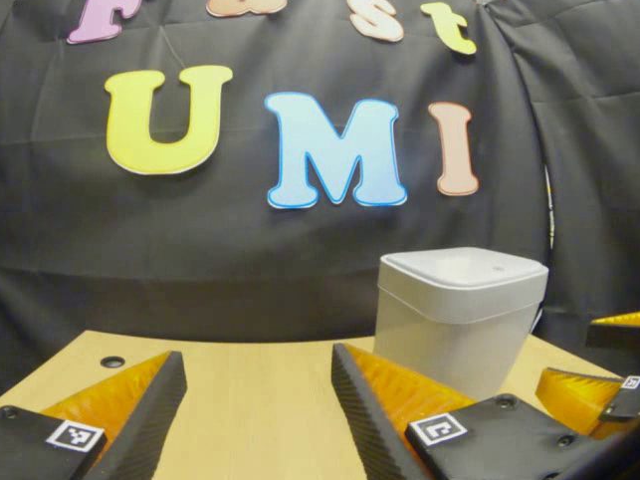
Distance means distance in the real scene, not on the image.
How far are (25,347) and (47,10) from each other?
1341 millimetres

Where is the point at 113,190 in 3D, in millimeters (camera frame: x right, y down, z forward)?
(-510, -136, 665)

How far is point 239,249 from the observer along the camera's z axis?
0.759 m

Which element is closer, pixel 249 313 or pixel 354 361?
pixel 354 361

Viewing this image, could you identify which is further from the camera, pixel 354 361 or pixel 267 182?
pixel 267 182

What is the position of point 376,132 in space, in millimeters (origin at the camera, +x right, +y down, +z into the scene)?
(164, -317, 804)

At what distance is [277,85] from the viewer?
74.1cm

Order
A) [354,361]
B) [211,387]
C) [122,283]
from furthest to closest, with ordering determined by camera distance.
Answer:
[122,283], [211,387], [354,361]

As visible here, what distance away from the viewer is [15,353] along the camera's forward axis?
0.612 m

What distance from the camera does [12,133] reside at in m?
0.551

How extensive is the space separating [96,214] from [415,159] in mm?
888

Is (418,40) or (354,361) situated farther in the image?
(418,40)

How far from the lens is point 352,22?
29.97 inches

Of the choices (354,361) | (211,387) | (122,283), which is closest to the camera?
(354,361)

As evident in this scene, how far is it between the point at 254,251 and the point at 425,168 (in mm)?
547

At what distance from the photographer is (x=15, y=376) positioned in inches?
23.72

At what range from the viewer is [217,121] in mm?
703

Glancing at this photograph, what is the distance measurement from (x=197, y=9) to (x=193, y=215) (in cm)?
71.3

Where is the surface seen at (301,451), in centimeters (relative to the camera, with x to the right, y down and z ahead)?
(-0.3, 37.7, 39.8)

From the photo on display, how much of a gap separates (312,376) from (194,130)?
2.322 feet

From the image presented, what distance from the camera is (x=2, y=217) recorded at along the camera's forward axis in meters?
0.582

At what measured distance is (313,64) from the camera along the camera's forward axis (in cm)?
75.5

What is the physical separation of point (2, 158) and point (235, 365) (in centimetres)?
95.0
